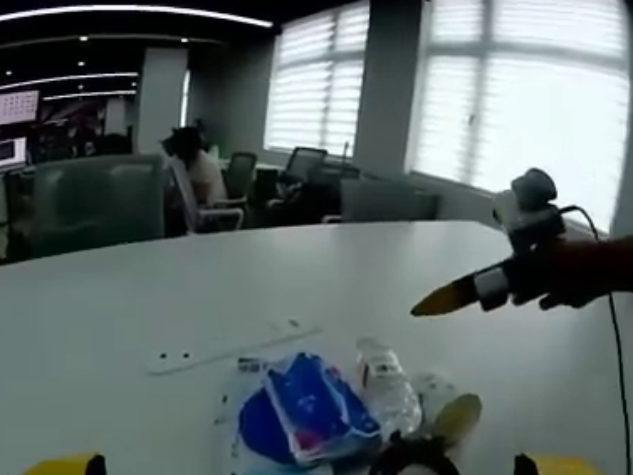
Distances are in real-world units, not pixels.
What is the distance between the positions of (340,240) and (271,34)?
4.594 metres

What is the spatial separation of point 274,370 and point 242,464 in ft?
0.479

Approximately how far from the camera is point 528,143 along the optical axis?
2.138 meters

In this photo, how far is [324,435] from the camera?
320mm

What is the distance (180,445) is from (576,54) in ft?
8.999

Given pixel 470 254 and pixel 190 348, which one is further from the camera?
pixel 470 254

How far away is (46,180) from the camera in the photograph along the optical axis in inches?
35.84

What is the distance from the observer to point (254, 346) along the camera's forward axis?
1.679 ft

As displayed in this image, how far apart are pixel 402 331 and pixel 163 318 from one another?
415 mm

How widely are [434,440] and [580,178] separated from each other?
225.4 centimetres

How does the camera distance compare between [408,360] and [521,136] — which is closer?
[408,360]

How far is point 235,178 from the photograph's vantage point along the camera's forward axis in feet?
8.942

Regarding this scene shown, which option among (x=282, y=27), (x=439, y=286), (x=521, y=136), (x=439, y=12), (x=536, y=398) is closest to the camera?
(x=536, y=398)

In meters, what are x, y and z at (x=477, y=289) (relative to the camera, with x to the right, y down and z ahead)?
(0.156, 0.047, 0.318)

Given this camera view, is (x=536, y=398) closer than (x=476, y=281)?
No

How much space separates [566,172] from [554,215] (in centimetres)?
218.8

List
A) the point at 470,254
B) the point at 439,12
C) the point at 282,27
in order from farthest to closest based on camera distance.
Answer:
the point at 282,27
the point at 439,12
the point at 470,254

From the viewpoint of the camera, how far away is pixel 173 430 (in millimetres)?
338

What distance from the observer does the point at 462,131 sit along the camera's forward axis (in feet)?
8.497

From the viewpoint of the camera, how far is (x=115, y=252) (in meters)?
0.862

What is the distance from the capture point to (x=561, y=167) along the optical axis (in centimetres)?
194.0

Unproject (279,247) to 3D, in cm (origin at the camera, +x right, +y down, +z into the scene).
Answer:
(-9.8, 2.6, 94.9)

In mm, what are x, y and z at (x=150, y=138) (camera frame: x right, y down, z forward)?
(-2603, -1641, 5083)
